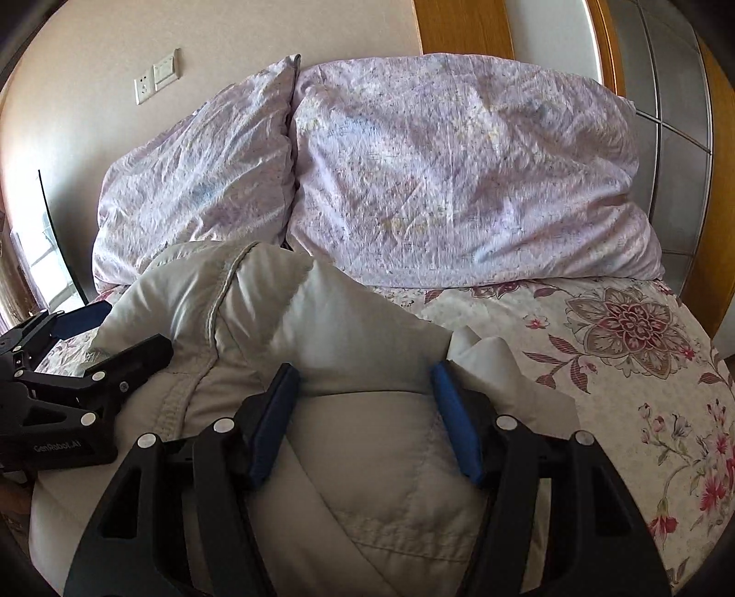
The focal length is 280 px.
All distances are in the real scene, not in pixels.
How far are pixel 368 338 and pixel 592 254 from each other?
0.327 metres

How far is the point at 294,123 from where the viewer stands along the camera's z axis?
13.80 inches

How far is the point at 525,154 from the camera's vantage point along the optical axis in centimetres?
25.4

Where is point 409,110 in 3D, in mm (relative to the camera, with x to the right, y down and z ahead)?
(52, -231, 288)

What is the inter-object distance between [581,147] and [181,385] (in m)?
0.472

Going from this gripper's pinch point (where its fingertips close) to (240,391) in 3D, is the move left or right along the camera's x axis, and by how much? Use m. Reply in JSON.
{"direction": "left", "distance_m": 0.056}

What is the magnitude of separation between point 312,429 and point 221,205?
0.366 meters

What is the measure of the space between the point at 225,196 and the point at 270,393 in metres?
0.355

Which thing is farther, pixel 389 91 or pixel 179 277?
pixel 389 91

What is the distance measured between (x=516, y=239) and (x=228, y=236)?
0.372 m

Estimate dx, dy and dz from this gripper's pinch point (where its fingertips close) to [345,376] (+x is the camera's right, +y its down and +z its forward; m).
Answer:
(-0.010, -0.004, -0.015)

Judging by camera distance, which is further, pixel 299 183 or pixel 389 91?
pixel 299 183

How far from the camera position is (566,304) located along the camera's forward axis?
263 mm

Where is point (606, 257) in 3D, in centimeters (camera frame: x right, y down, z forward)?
(30.9, -5.3, 26.4)

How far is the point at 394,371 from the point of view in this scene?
0.378ft

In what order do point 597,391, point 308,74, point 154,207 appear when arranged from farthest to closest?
1. point 154,207
2. point 308,74
3. point 597,391

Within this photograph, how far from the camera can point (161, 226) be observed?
0.404 metres

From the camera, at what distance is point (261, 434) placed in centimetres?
7.2

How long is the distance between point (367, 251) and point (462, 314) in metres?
0.141

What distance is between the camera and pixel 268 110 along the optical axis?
13.14 inches

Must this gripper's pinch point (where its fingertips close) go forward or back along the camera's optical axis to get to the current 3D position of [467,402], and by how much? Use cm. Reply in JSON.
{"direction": "back", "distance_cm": 4.4}

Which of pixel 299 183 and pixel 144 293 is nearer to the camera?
pixel 144 293

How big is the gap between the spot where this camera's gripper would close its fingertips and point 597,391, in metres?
0.201

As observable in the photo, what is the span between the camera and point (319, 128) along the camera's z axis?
1.068 feet

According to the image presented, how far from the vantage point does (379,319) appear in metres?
0.120

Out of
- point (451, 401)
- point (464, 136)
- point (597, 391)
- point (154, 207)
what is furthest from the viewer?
point (154, 207)

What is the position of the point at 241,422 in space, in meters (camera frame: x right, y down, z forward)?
(-0.039, 0.038, 0.076)
